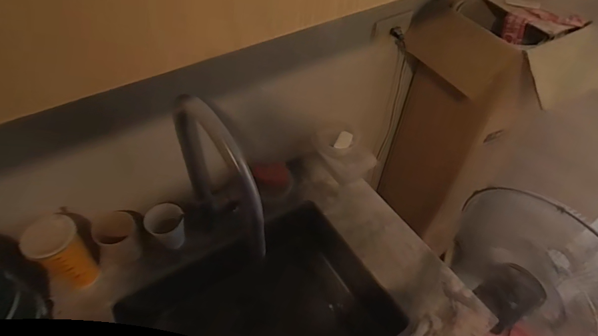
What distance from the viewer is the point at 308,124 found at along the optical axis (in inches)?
40.69

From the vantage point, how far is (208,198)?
2.611 ft

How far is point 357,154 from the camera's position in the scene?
92.7 cm

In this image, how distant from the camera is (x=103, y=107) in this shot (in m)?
0.608

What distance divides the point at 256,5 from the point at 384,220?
68.2 centimetres

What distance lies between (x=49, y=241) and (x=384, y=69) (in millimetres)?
847

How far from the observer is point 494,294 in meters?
0.904

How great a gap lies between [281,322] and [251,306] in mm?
86

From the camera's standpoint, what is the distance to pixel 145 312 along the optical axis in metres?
0.869

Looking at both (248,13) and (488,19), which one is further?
(488,19)

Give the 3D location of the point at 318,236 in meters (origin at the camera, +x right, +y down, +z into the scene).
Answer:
(0.050, 0.174, 0.942)

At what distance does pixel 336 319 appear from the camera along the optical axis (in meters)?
0.966

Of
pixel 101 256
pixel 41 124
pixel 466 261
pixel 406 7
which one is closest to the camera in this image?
pixel 41 124

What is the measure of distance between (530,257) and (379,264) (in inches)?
17.88

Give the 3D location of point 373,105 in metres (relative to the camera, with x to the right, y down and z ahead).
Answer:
(0.217, -0.184, 1.082)

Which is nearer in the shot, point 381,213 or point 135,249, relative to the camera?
point 135,249

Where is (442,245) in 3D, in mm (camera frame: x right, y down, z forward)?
(604, 326, 1558)

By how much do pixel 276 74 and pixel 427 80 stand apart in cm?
43.1

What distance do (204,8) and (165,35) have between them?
0.106ft

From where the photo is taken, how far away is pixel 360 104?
3.505ft

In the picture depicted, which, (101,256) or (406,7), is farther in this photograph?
(406,7)

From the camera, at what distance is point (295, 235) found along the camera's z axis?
3.041 feet

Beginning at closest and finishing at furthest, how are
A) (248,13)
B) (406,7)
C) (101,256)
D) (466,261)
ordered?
(248,13) → (101,256) → (406,7) → (466,261)
